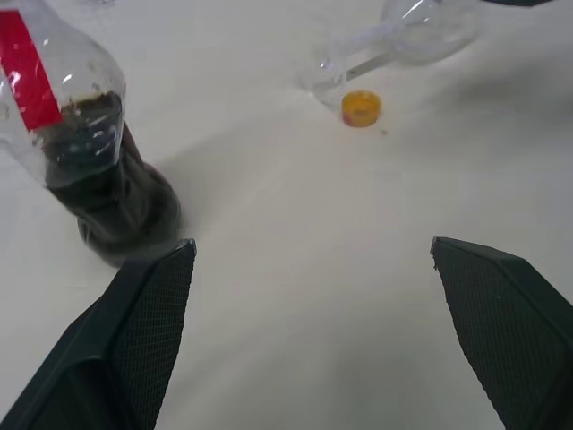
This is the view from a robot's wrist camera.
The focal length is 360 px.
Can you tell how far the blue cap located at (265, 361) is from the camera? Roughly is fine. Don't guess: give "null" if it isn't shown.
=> null
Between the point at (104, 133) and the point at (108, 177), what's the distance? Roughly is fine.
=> about 2 cm
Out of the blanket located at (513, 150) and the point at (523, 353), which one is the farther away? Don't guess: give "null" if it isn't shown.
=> null
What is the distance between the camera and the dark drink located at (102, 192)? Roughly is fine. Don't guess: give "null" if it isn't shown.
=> about 15 cm
